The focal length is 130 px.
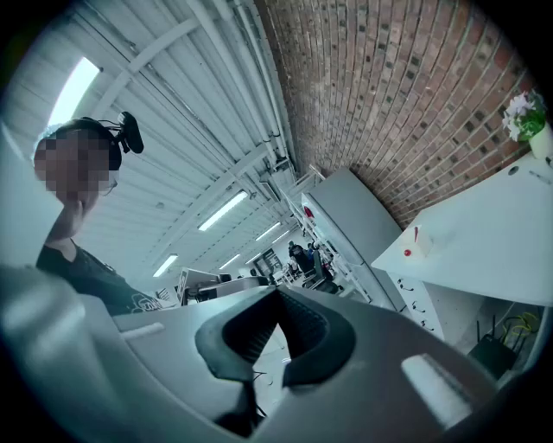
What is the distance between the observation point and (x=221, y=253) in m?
4.035

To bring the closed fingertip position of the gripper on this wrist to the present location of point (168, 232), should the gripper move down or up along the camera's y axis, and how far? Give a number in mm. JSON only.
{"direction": "down", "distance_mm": 231}

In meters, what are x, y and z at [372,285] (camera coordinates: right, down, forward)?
(0.866, 0.598, 0.950)

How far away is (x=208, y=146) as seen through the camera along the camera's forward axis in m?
1.638

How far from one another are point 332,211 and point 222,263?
13.822ft

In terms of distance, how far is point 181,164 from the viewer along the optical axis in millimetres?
1616

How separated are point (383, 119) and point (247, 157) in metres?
2.028

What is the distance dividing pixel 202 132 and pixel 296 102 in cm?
125.0

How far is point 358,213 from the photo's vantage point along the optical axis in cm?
107.3

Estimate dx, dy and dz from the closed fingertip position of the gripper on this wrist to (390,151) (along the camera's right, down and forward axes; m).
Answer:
(0.806, -0.524, 0.575)

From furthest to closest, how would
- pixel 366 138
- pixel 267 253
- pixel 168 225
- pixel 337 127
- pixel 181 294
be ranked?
1. pixel 267 253
2. pixel 168 225
3. pixel 337 127
4. pixel 366 138
5. pixel 181 294

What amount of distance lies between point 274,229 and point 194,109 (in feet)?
11.573

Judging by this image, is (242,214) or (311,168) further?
(242,214)

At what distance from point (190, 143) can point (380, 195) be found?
236.3cm

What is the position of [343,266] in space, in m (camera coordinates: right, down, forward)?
(0.836, 0.603, 1.486)

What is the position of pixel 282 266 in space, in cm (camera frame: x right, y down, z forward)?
(18.8, 151.7, 398.2)

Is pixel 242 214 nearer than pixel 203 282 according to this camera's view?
No

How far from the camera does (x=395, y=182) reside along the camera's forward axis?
0.805 meters

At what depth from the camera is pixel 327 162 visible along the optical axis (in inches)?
62.25

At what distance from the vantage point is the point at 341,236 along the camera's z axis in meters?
1.070

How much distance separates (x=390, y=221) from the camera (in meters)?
0.985

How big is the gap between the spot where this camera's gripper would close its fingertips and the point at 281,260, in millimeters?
4165

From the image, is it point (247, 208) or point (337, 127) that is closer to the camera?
point (337, 127)

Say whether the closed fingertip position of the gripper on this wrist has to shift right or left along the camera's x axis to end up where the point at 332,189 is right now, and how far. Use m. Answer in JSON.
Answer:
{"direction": "right", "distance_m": 0.535}

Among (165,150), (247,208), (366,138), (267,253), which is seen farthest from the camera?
(267,253)

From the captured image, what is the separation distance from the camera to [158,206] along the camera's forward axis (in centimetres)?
183.0

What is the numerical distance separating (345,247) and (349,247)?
0.178 feet
